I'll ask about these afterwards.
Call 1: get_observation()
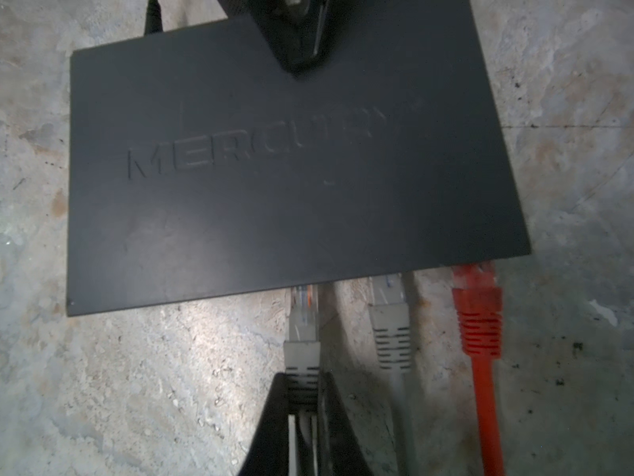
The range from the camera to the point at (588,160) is 11.7 cm.
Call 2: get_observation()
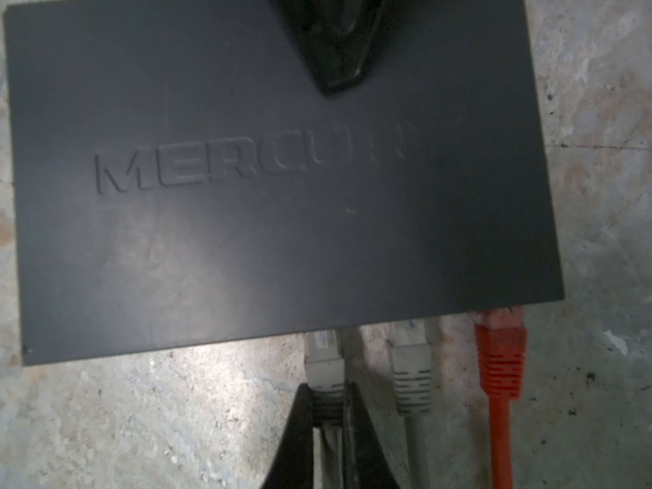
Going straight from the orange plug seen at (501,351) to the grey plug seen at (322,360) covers 5.9 cm.
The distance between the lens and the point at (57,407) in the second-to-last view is 11.1 cm.
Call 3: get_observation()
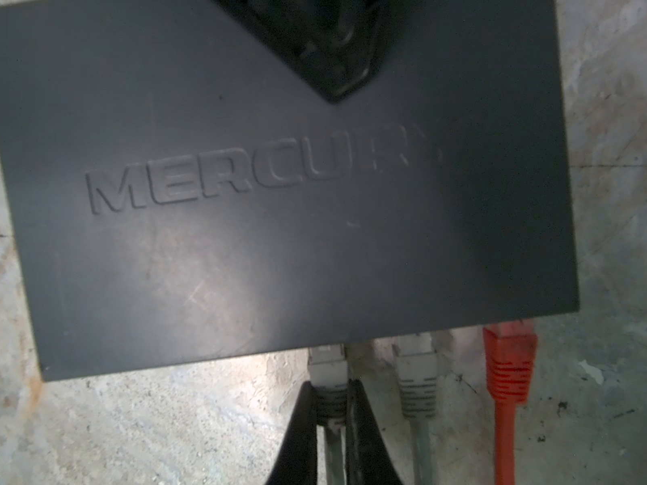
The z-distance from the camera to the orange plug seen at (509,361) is 9.0 cm.
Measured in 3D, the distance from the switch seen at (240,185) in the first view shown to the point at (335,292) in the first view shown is 5.6 cm.
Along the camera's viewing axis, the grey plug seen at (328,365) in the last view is 9.2 cm out.
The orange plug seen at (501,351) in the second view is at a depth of 9.1 cm.
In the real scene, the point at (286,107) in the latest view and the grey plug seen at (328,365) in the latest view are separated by 7.7 cm, point to point.
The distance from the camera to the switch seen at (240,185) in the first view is 9.8 cm.
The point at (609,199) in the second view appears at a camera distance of 10.8 cm.
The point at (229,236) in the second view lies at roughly 8.6 cm from the camera.
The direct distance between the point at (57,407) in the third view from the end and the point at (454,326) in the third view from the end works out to 17.1 cm.
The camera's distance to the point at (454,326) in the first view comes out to 11.0 cm.
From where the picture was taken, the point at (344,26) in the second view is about 7.1 cm away.
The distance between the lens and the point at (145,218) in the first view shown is 9.7 cm.
